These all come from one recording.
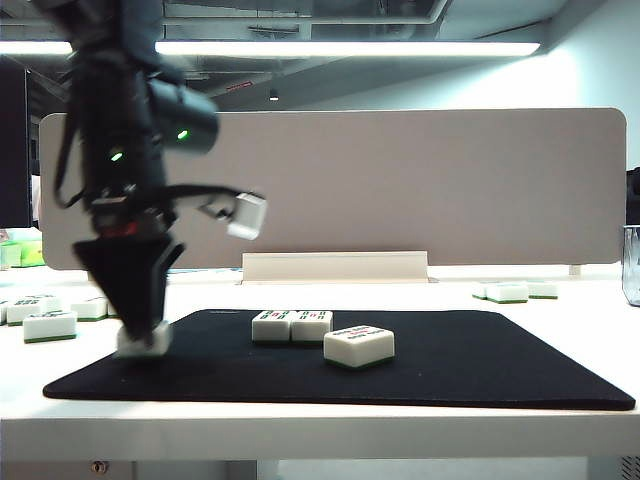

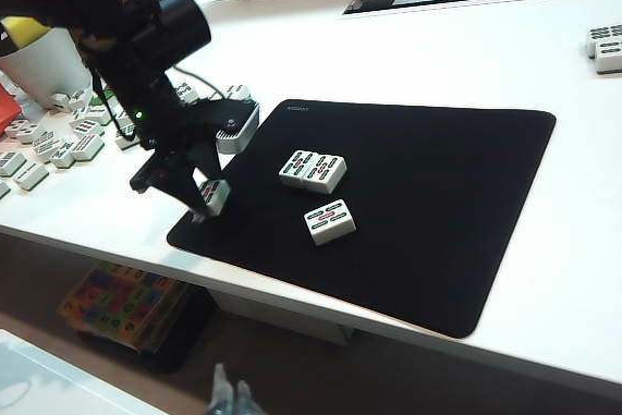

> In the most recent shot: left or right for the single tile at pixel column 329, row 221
Right.
